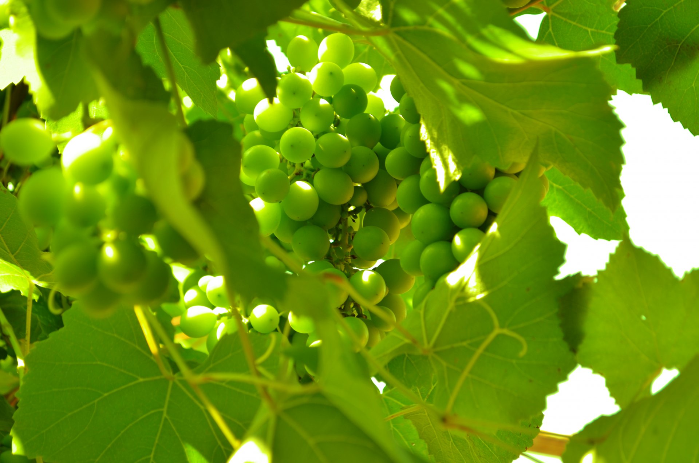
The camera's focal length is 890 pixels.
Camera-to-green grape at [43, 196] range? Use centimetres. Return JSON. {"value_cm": 23.9}
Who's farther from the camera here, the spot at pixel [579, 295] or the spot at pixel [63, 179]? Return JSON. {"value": "spot at pixel [579, 295]"}
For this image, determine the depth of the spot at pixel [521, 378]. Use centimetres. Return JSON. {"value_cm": 31.5}
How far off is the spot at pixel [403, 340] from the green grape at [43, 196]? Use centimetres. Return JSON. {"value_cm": 14.8}
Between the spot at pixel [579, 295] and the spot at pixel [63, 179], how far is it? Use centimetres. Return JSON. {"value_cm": 17.5}
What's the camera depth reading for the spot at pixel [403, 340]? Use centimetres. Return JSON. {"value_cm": 33.4}
